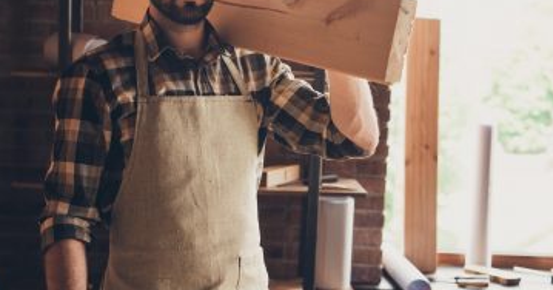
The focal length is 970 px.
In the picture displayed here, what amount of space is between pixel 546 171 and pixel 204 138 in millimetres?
2562

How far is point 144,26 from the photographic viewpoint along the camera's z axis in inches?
79.4

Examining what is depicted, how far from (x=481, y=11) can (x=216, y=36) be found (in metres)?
2.34

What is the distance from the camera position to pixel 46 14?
12.4 feet

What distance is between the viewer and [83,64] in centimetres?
192

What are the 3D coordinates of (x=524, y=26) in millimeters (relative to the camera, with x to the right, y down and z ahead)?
(1044, -496, 4168)

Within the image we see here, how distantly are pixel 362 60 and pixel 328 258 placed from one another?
2128mm

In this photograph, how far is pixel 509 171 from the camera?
4.24 metres

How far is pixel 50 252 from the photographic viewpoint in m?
1.82

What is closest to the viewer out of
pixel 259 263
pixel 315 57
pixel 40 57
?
pixel 315 57

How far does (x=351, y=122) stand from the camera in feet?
6.68

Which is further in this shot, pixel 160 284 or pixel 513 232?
pixel 513 232

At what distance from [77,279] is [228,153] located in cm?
44

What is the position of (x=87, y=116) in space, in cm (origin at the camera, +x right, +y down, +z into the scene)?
(-37, -6, 187)

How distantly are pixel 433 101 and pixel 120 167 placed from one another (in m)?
2.21

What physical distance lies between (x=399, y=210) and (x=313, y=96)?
7.05 ft

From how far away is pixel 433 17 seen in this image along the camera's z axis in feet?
13.1

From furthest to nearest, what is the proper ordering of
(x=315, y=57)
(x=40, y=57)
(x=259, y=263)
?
(x=40, y=57) > (x=259, y=263) > (x=315, y=57)

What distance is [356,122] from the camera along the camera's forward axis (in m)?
2.03

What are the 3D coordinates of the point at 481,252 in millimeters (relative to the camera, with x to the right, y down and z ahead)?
(851, 446, 4084)

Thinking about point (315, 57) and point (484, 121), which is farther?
point (484, 121)

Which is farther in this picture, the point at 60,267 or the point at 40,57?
the point at 40,57

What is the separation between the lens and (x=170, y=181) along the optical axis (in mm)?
1985
